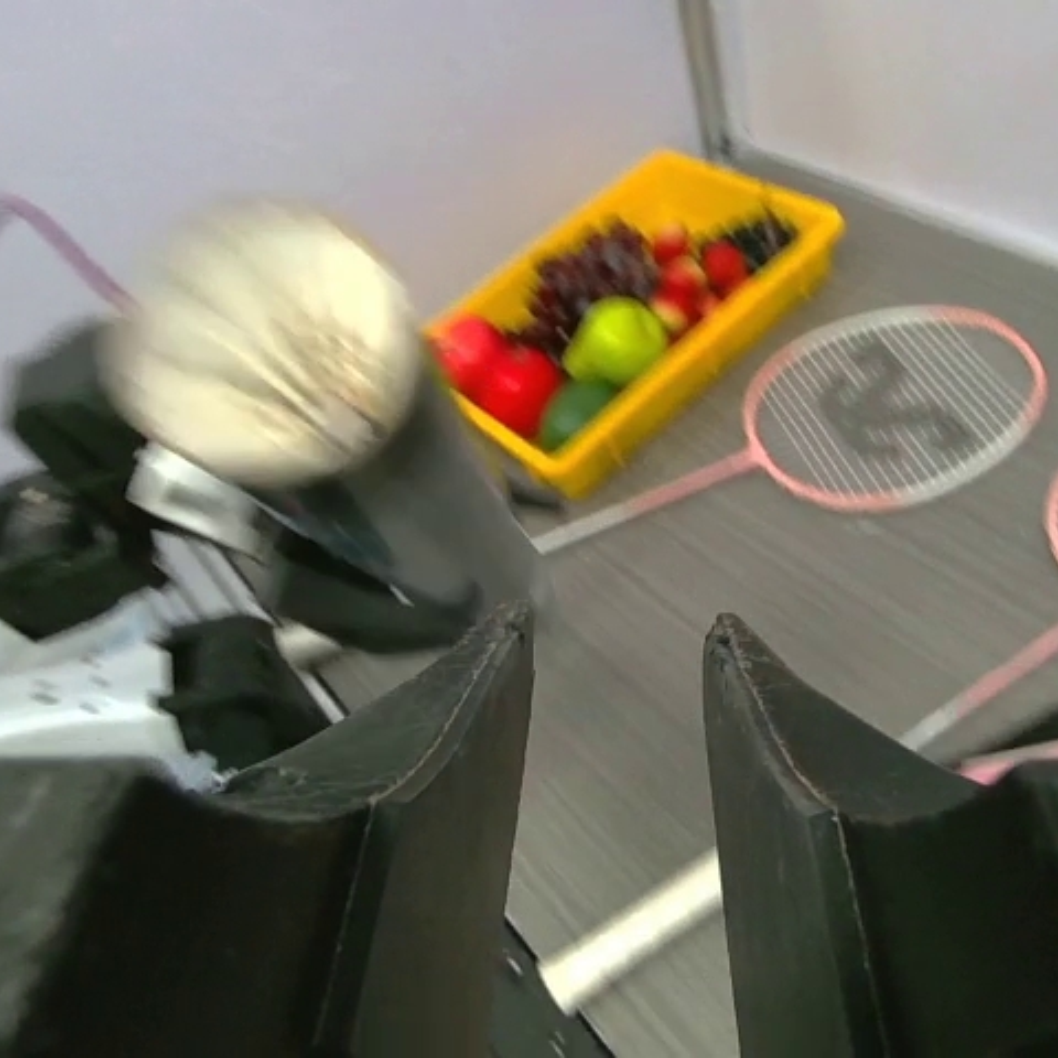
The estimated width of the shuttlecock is 2.5 in.
